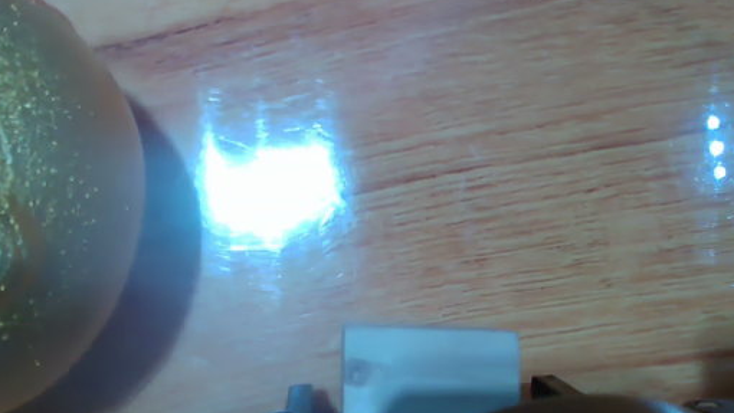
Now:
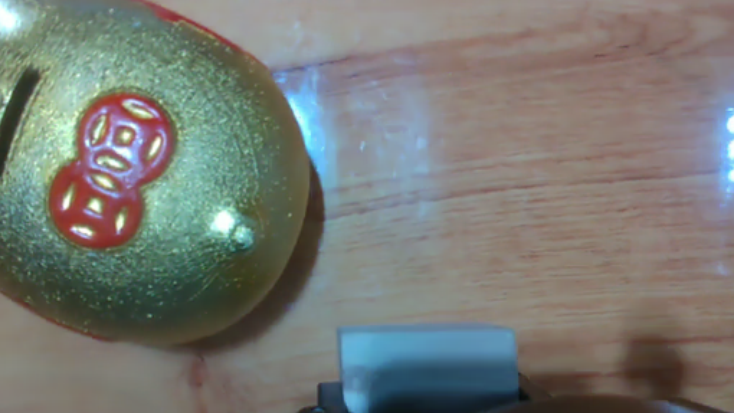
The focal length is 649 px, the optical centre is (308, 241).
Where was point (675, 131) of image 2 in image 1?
[649, 82]
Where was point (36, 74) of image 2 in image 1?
out of view
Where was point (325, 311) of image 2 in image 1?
[211, 358]
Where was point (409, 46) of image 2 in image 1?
[295, 1]
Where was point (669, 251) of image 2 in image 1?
[659, 239]
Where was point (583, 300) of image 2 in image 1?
[553, 313]
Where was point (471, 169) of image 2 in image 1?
[389, 152]
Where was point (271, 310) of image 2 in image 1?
[136, 363]
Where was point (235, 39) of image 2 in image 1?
[66, 8]
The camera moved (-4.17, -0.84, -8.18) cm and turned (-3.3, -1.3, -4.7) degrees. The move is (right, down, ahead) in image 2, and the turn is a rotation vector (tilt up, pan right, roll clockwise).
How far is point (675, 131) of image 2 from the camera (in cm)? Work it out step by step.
Match in image 1: (649, 82)
Lens distortion: small
Corrected for the turn = (649, 82) rotated by (3.3, 1.3, 4.7) degrees = (687, 70)
Shift in y = 70 - 131 = -61 px
Pixels from centre = 70 - 241 = -171 px
Depth = (focal length × move down - pixels from centre × move ahead) / shift = (649 × (-0.84) - (-171) × (-8.18)) / (-61) = (-545.16 - 1398.78) / (-61) = -1943.94 / (-61) = 31.9 cm
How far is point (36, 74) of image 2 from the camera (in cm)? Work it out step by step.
Match in image 1: out of view, so can't triangulate
Estimated depth ≈ 20.9 cm
